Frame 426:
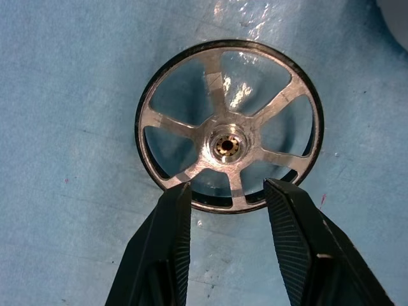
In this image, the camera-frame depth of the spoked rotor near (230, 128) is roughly 108 mm.
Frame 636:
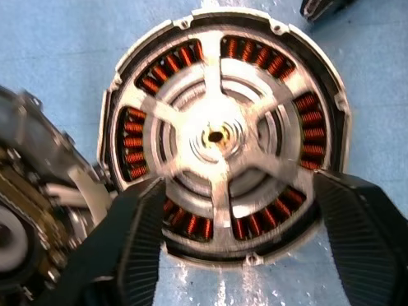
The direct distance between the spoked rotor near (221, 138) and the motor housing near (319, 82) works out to 38 mm.
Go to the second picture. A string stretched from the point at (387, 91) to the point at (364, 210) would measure 82 mm.
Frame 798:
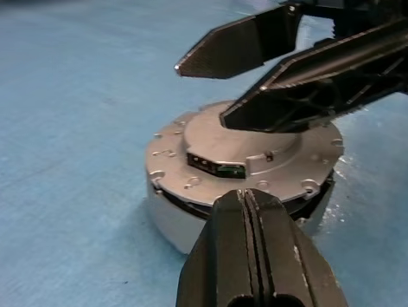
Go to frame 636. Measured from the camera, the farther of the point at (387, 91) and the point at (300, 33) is the point at (387, 91).
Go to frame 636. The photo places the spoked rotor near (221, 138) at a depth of 110 mm.
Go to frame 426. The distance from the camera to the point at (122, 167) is 136 mm.
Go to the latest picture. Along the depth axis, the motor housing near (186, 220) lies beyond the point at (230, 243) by 64 mm.
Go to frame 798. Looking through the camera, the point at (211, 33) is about 158 mm away.
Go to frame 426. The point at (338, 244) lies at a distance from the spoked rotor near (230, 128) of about 61 mm.
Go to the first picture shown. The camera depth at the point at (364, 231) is 159 mm.
